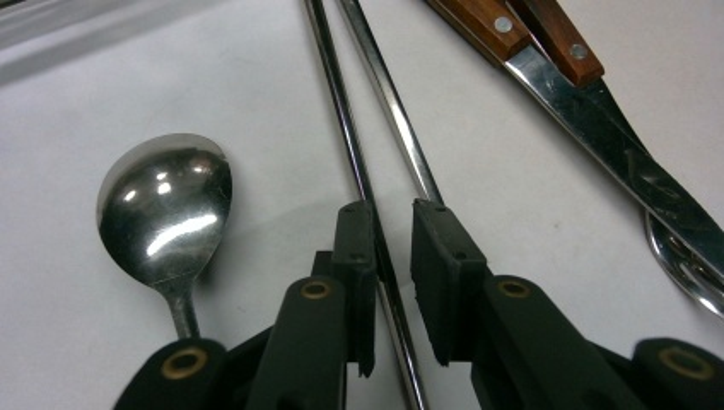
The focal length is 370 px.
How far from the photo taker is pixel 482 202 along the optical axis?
12.0 centimetres

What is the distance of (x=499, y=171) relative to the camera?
0.404 feet

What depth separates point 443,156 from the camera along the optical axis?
0.12 metres

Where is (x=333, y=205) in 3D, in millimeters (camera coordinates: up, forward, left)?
(0, 116, 9)

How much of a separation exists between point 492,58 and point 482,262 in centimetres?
8.8

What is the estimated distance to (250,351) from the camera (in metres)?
0.06

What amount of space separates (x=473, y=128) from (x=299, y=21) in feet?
0.24

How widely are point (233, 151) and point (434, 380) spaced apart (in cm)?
9.2

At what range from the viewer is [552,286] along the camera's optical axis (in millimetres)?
115

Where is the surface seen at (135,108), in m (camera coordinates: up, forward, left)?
(0.031, 0.119, 0.073)

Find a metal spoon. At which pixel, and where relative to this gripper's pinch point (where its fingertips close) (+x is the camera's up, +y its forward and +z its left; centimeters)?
(166, 209), offset (0.6, -1.4, 6.2)

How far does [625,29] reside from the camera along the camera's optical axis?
0.14 metres

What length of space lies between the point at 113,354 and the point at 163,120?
0.07m

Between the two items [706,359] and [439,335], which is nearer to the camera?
[706,359]

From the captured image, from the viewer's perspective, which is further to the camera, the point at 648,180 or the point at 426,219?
the point at 648,180

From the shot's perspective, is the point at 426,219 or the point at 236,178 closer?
the point at 426,219

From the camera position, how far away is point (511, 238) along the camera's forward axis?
4.64 inches

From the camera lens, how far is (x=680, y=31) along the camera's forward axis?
14.3 centimetres
